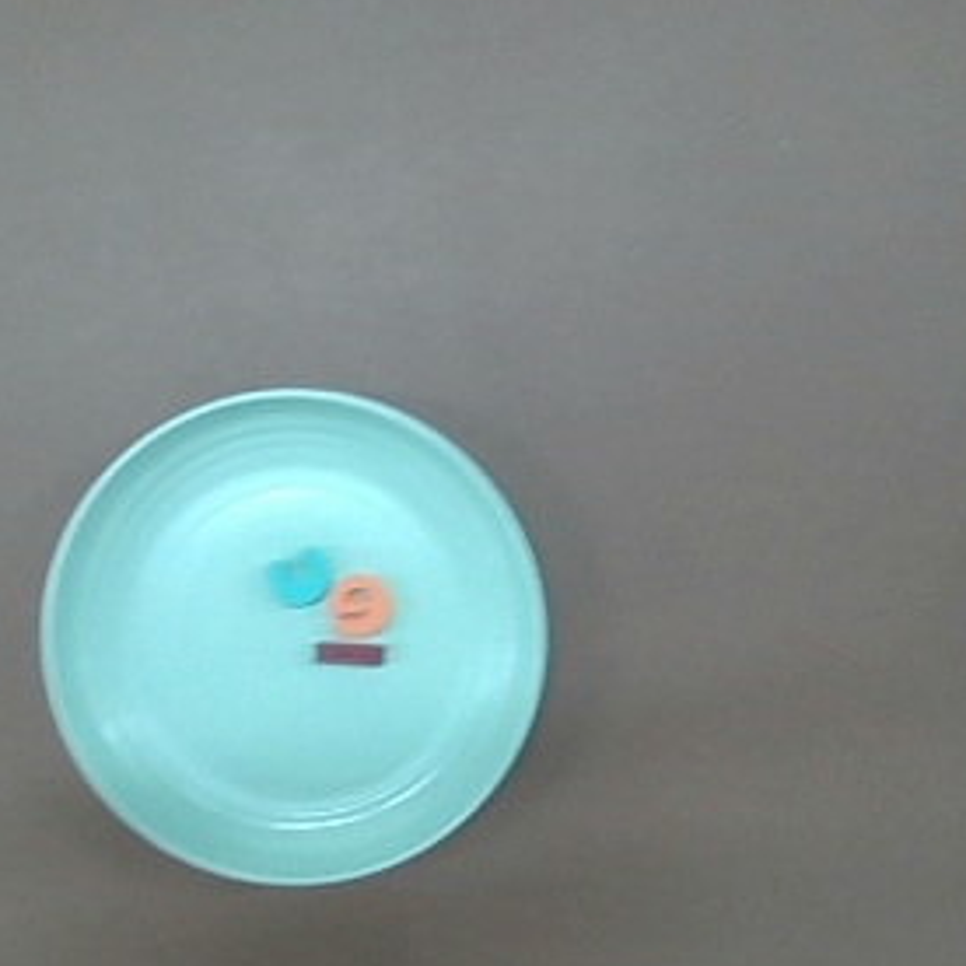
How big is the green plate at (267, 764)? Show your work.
Physical size ≈ 19.7 cm
Edges: (43, 638), (544, 638)
Apparent size = 544 - 43 = 501 px
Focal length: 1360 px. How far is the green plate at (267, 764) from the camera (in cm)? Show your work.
Distance from the camera = focal length * physical size / apparent size = 1360 * 19.7 / 501 = 53.5 cm
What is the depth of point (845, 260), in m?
0.548
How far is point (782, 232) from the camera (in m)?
0.547
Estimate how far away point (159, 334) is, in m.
0.544
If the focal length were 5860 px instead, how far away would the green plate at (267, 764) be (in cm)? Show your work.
Distance from the camera = focal length * physical size / apparent size = 5860 * 19.7 / 501 = 230.4 cm
